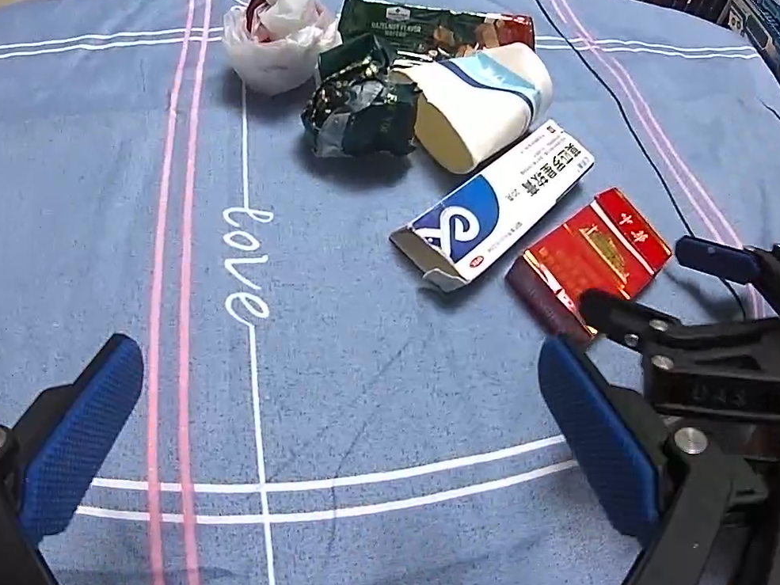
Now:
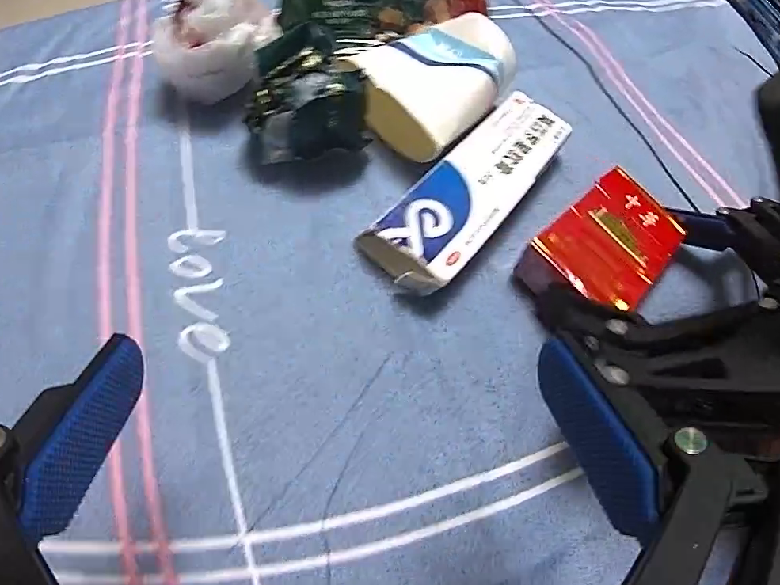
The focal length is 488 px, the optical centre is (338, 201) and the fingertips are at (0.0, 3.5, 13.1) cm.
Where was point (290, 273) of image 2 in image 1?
[330, 257]
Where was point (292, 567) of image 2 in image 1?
[302, 518]
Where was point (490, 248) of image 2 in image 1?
[509, 257]
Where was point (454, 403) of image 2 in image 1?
[462, 389]
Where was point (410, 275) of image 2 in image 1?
[437, 271]
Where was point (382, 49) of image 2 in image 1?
[433, 65]
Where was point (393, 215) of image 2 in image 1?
[428, 217]
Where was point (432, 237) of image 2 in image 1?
[461, 241]
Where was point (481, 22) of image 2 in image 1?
[526, 53]
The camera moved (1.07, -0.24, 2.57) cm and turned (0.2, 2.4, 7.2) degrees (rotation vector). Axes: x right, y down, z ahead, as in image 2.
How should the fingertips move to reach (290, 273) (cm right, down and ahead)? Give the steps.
Same point in image 1: (330, 257)
Lens distortion: small
With the camera's turn undone = (330, 257) rotated by (-0.2, -2.4, -7.2) degrees = (317, 261)
Parallax in x = 317 − 290 = 27 px
Pixels from centre = 317 − 338 = -21 px
Depth = (focal length × move right − pixels from centre × move ahead) / parallax = (488 × 1.07 − (-21) × 2.57) / 27 = (522.16 − (-53.97)) / 27 = 576.13 / 27 = 21.3 cm
Right of the camera = (x − centre x) × depth / focal length = (290 − 338) × 21.3 / 488 = -2.1 cm
Down from the camera = (y − centre y) × depth / focal length = (273 − 201) × 21.3 / 488 = 3.1 cm
From the fingertips = (right, down, depth) − fingertips = (-2.1, 3.1, 21.3) − (0.0, 3.5, 13.1) = (-2.1, -0.4, 8.2) cm
Would the fingertips close on that exact spot? no
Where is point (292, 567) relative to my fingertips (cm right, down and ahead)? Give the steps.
Same point in image 1: (302, 518)
Lens distortion: too large to triangulate
Estimated depth ≈ 13.5 cm
Right of the camera ≈ -1.6 cm
Down from the camera ≈ 12.9 cm
From the fingertips = (right, down, depth) − fingertips = (-1.6, 12.9, 13.5) − (0.0, 3.5, 13.1) = (-1.6, 9.4, 0.4) cm
Would the fingertips close on that exact spot? no
